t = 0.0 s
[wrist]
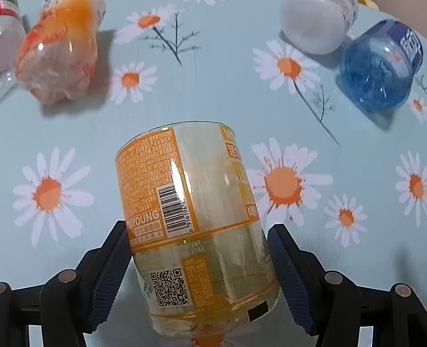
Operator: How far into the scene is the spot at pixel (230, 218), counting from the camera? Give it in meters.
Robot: 0.089
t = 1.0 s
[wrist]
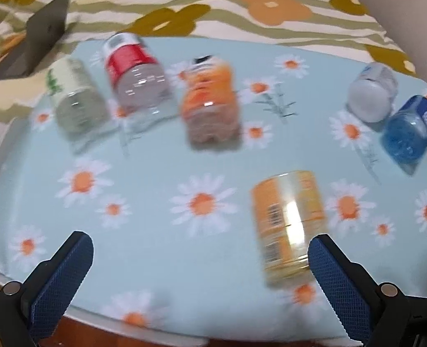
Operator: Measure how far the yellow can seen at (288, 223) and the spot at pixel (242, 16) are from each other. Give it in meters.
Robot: 0.705
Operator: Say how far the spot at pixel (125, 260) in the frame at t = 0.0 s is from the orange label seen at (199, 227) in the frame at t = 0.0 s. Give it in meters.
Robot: 0.038
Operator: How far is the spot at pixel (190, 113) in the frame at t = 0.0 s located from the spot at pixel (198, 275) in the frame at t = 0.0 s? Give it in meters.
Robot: 0.116
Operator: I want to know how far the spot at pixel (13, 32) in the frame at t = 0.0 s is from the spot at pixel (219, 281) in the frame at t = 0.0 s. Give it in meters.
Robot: 0.233
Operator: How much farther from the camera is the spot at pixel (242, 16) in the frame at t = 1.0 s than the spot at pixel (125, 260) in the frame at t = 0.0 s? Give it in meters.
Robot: 0.572
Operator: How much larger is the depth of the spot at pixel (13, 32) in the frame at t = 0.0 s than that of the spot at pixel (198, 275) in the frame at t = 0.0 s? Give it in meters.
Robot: 0.056
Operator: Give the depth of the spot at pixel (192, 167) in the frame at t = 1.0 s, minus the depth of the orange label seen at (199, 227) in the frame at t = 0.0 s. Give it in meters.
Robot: 0.178
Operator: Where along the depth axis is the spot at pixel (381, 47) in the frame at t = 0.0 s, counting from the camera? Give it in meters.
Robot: 0.145
